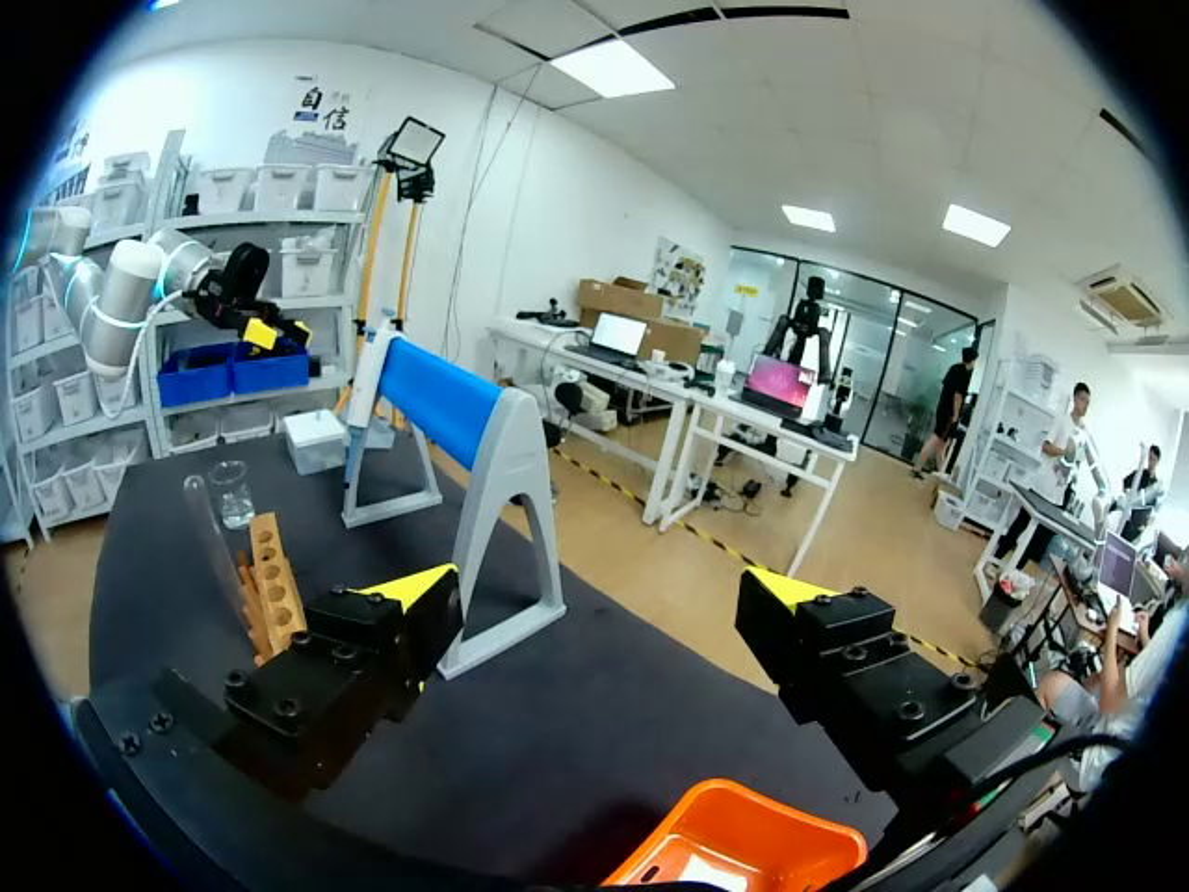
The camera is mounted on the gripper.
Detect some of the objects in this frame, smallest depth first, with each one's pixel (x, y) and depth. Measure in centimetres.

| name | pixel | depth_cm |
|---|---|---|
| white plastic container | [316, 441] | 54.4 |
| white storage bin | [339, 188] | 124.2 |
| white storage bin | [305, 272] | 129.7 |
| laptop | [777, 387] | 187.4 |
| laptop | [615, 339] | 226.1 |
| white desk | [543, 341] | 226.7 |

